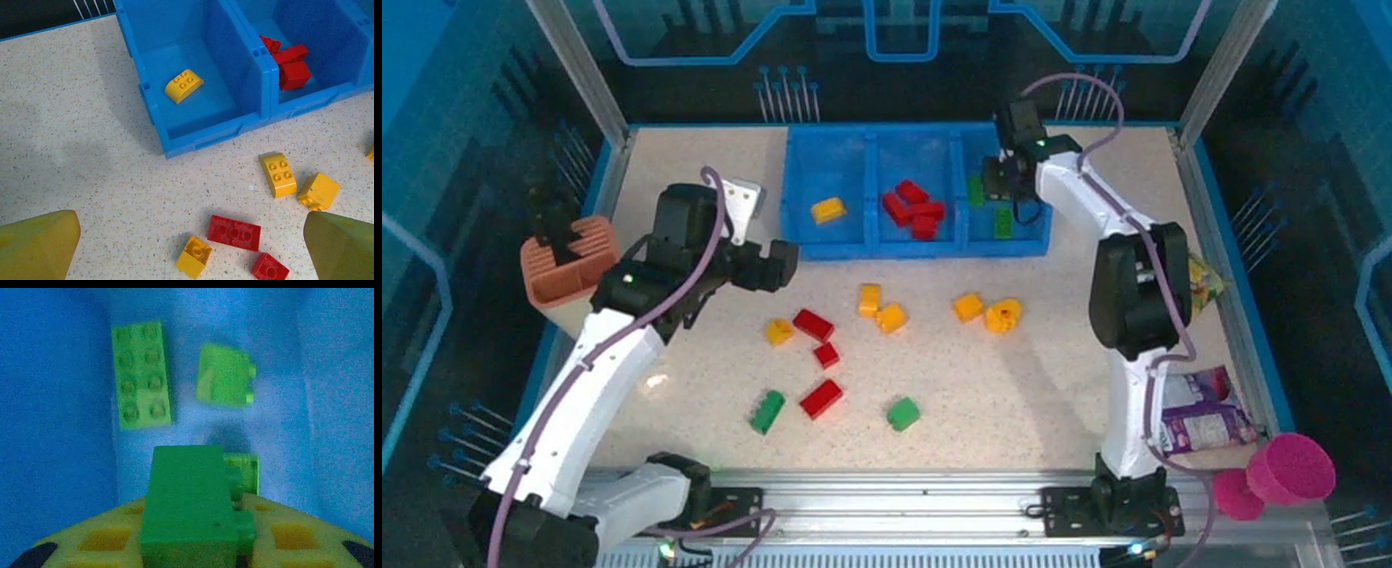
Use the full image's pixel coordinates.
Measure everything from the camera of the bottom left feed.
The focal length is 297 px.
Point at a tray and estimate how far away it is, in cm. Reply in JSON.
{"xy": [34, 405], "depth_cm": 12.0}
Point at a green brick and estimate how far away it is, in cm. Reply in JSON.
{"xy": [190, 503], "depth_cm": 6.7}
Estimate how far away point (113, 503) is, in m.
0.184
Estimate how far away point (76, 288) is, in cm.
16.2
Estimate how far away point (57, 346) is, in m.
0.140
